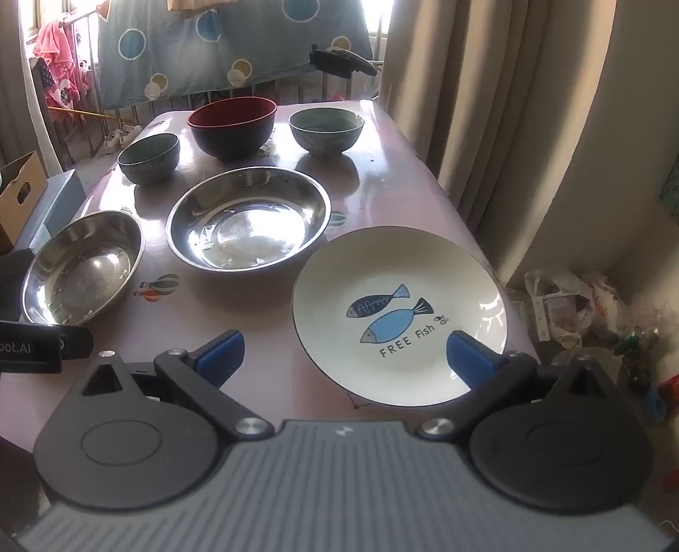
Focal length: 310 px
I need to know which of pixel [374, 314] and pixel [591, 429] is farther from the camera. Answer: Pixel [374, 314]
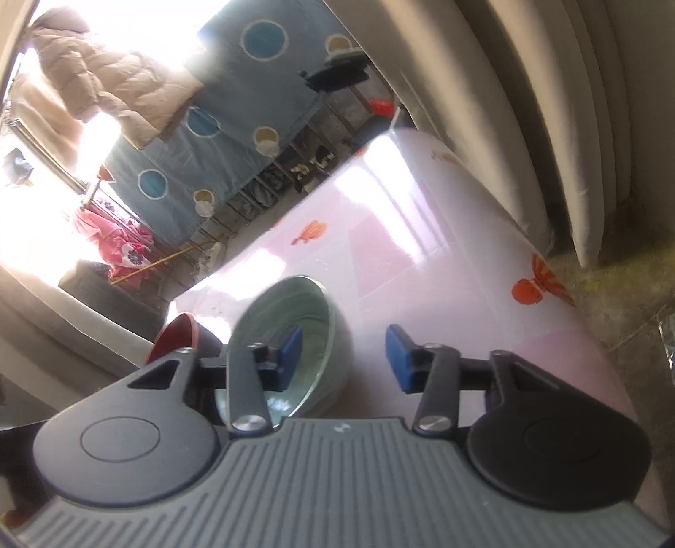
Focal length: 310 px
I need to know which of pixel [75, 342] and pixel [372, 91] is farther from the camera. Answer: Pixel [372, 91]
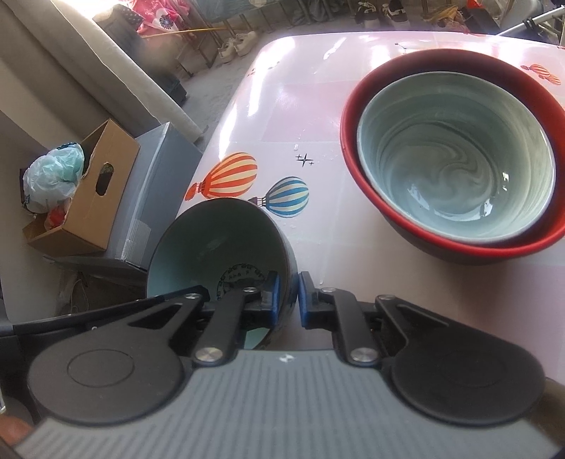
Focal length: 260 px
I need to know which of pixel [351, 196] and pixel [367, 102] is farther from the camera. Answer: Pixel [351, 196]
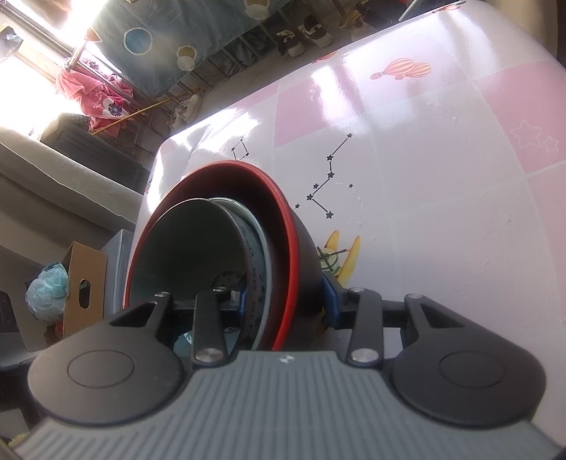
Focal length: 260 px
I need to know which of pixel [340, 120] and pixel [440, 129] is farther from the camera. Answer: Pixel [340, 120]
